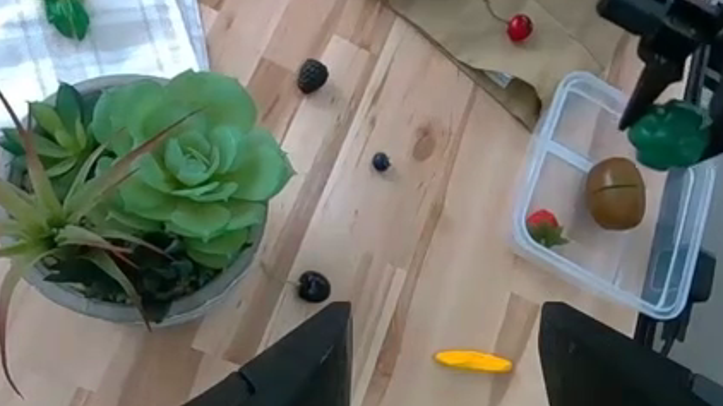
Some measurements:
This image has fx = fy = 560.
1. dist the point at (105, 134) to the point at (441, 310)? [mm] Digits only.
288
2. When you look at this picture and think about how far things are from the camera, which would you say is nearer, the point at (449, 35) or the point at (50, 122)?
point at (50, 122)
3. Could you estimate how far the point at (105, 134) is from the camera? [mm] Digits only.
266
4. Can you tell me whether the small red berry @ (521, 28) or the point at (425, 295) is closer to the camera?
point at (425, 295)
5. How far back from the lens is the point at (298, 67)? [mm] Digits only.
471
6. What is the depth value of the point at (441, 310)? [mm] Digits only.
452
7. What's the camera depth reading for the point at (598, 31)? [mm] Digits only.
562
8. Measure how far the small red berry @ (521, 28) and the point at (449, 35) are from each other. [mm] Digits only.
70
